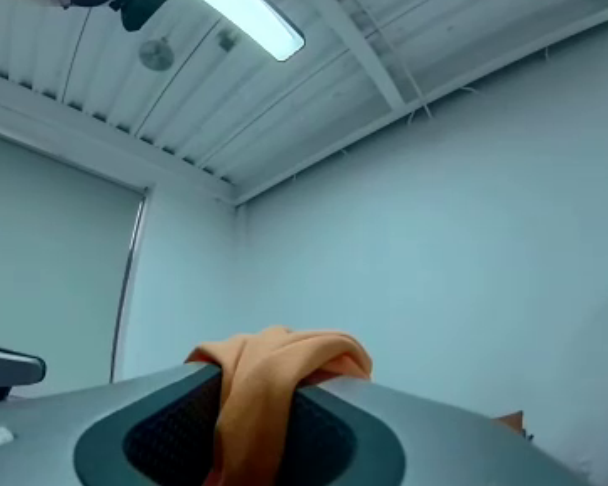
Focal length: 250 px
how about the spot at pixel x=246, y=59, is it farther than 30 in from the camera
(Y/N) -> Y
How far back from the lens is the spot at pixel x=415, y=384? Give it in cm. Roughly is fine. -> 130
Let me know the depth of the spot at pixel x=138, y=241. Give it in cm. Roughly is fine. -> 180
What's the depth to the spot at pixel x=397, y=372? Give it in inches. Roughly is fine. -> 55
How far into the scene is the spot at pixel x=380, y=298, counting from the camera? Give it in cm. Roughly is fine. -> 159
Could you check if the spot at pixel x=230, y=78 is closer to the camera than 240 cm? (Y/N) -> Y
